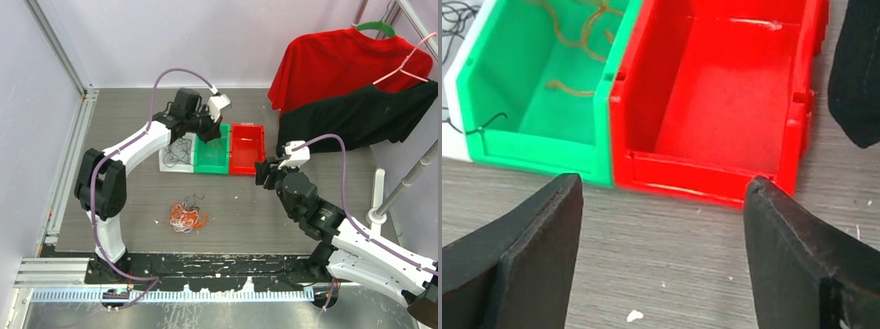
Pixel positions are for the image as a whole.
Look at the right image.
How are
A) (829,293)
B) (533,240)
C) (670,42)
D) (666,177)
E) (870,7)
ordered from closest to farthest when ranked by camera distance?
(829,293), (533,240), (870,7), (666,177), (670,42)

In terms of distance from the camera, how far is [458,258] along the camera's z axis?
89 mm

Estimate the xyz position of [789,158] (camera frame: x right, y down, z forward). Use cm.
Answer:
(7.5, -0.3, 30.3)

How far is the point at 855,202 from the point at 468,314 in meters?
0.31

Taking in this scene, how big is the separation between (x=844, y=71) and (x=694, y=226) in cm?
21.9

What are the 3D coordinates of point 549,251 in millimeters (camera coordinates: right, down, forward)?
(-23, 18, 112)

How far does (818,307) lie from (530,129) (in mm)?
382

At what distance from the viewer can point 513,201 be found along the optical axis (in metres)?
0.41

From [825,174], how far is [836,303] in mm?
301

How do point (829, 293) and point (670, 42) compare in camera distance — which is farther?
point (670, 42)

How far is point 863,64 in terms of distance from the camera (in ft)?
0.51

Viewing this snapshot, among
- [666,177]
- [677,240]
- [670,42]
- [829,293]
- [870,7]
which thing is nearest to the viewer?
[829,293]

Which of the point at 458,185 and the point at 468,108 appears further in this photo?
the point at 458,185

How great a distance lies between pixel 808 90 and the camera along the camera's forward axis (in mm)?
301

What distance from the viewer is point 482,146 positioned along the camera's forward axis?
1.270 feet

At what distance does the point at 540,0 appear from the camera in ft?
1.42

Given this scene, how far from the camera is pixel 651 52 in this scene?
362mm

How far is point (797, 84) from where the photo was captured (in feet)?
0.99

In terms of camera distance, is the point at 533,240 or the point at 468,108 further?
the point at 468,108

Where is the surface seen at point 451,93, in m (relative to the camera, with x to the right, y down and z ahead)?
(-0.153, -0.052, 0.377)

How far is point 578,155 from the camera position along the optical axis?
0.36 m

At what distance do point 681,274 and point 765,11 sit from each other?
21.3 centimetres

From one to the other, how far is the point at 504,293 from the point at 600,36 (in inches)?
15.62
